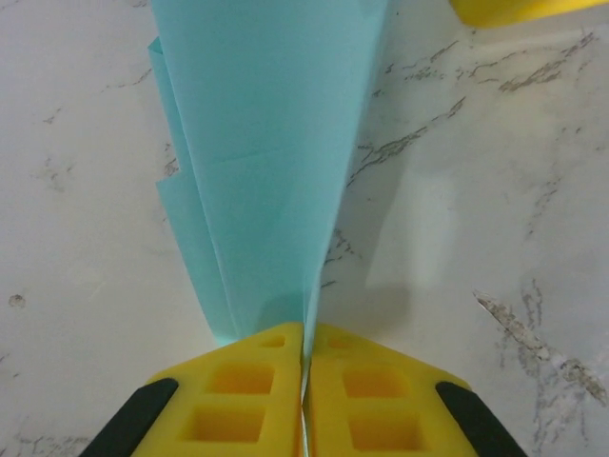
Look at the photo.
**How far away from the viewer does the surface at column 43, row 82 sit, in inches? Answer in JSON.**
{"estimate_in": 4.7}

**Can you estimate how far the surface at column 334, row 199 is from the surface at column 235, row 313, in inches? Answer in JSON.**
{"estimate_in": 1.6}

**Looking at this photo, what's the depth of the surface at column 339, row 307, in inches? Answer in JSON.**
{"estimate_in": 3.8}

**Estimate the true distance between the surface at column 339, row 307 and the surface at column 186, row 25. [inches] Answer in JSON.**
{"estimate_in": 3.8}

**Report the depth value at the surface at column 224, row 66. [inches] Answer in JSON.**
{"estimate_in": 4.2}

